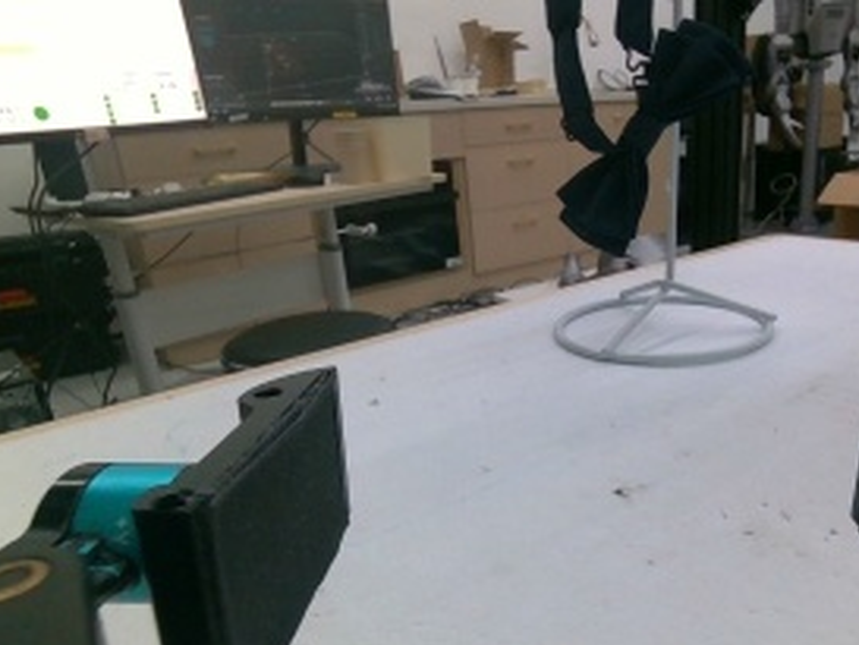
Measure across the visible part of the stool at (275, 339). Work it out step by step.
Actual size ≈ 28.7 cm
Endpoints: (222, 354), (374, 314)
Size in pixels = √((374 - 222)² + (354 - 314)²) = 157 px
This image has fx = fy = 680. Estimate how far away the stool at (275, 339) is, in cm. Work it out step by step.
Depth = focal length × actual size / size in pixels = 680 × 28.7 / 157 = 124.3 cm
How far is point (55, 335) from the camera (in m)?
2.29
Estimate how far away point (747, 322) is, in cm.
43.7
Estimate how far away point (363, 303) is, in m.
2.80
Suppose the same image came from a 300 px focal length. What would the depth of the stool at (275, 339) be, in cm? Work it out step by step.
Depth = focal length × actual size / size in pixels = 300 × 28.7 / 157 = 54.8 cm
